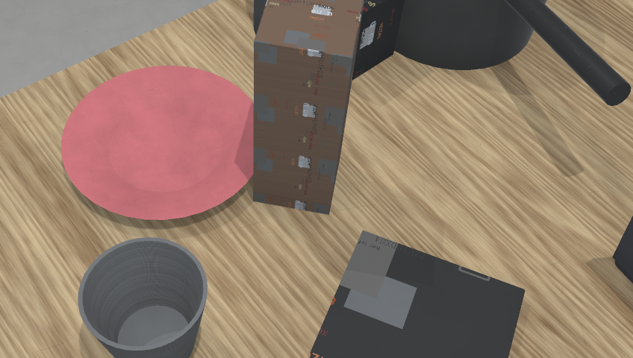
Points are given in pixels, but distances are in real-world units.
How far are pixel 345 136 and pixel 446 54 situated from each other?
14.4cm

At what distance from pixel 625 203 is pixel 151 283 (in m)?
0.430

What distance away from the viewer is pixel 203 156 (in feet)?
2.248

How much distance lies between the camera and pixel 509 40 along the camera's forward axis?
765mm

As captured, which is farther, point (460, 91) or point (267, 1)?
point (460, 91)

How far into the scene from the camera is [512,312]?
23.59 inches

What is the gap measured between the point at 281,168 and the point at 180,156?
0.116 metres

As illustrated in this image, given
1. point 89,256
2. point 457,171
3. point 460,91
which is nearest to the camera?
point 89,256

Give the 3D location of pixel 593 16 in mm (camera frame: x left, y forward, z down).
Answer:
(-312, 849, -183)

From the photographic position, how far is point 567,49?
2.037ft

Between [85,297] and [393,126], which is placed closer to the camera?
[85,297]

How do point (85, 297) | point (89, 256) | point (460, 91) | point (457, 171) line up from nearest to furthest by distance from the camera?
point (85, 297) → point (89, 256) → point (457, 171) → point (460, 91)

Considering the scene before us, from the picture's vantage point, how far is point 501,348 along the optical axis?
1.902 feet

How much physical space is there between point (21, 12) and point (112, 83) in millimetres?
1516

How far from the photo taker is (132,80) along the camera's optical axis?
719mm

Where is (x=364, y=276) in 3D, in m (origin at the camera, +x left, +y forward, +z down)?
(-0.039, 0.610, 0.079)

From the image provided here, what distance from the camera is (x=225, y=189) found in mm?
651

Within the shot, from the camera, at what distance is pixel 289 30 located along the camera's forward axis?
0.520m

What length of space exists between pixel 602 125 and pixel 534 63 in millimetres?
100

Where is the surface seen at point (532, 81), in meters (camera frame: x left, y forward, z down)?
(-0.224, 0.779, -0.101)

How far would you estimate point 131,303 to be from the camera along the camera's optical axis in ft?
1.901

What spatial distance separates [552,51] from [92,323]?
55.6 centimetres
